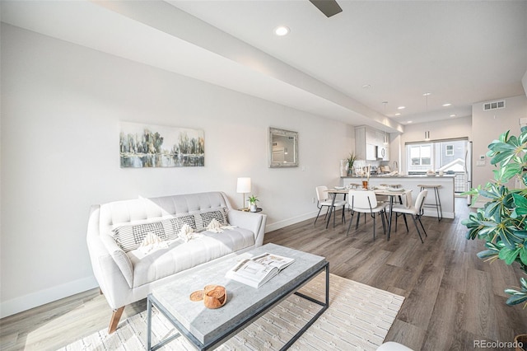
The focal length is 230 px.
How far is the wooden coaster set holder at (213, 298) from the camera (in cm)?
135.3
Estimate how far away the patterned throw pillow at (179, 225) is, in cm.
269.4
